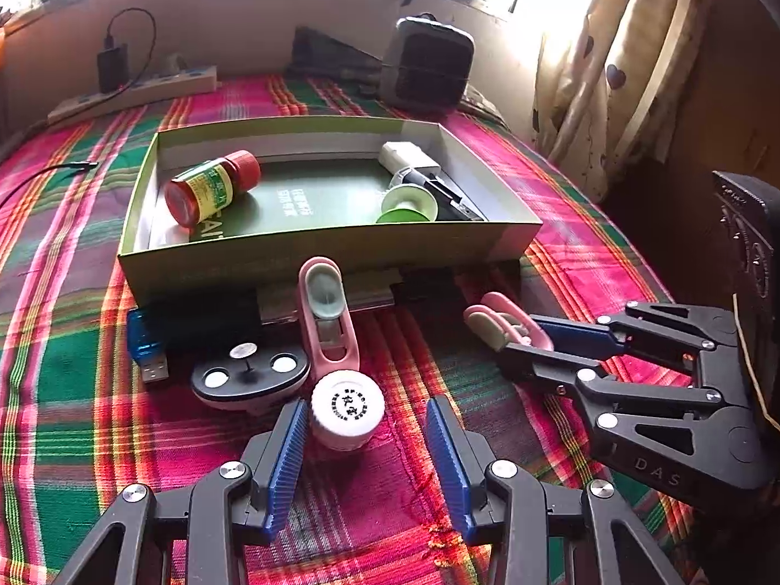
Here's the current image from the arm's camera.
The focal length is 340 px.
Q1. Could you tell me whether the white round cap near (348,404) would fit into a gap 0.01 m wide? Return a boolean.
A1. False

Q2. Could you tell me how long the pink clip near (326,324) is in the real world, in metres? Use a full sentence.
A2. The longest visible dimension of the pink clip near (326,324) is 0.044 m.

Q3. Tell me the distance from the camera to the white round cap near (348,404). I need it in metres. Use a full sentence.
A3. Measured from the camera, the white round cap near (348,404) is 0.118 m away.

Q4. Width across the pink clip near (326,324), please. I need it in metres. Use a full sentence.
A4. The real-world width of the pink clip near (326,324) is close to 0.019 m.

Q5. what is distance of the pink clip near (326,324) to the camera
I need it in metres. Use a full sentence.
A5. The range from the camera to the pink clip near (326,324) is 0.131 m.

